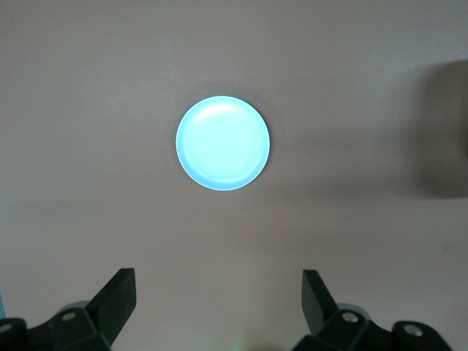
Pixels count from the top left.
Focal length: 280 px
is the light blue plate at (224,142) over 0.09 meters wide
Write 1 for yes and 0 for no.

1

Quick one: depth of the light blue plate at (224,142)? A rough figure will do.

0.57 meters

